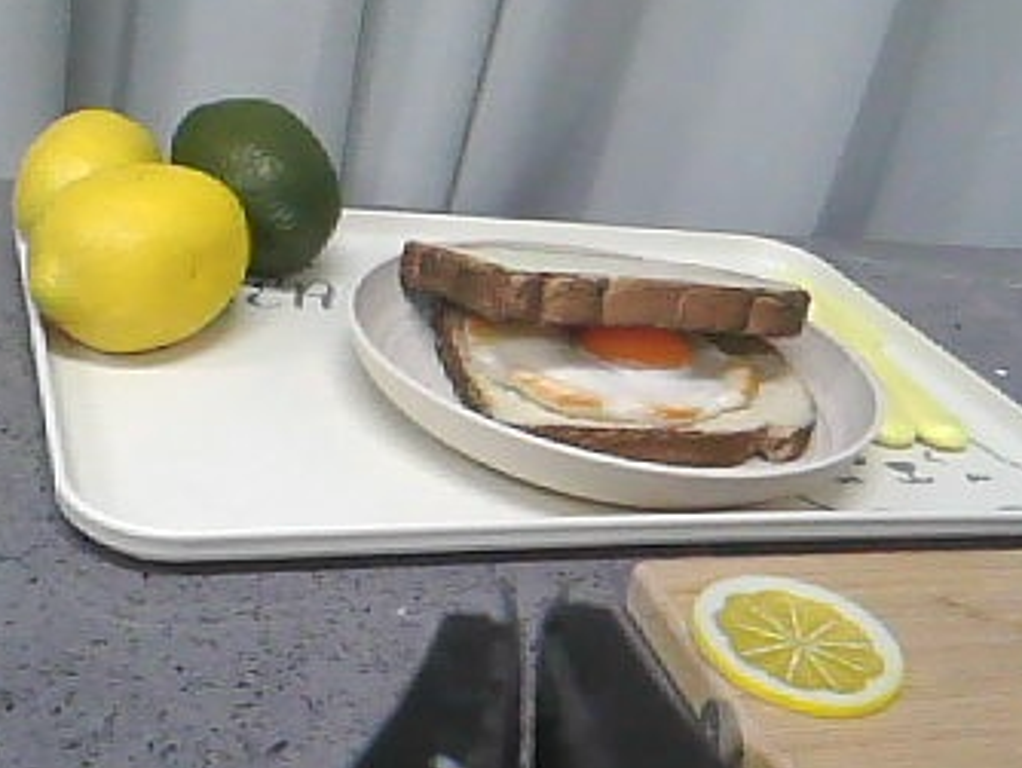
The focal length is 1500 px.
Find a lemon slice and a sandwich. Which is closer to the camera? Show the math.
Lemon slice: pixel (787, 641), depth ≈ 40.7 cm
Sandwich: pixel (598, 350), depth ≈ 52.6 cm
Depths: 40.7 < 52.6
Answer: lemon slice
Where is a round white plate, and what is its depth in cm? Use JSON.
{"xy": [842, 393], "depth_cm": 56.0}
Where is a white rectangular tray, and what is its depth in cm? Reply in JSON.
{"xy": [246, 442], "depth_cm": 48.3}
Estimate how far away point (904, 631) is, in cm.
43.0
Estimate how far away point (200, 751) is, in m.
0.35
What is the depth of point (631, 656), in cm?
10.9
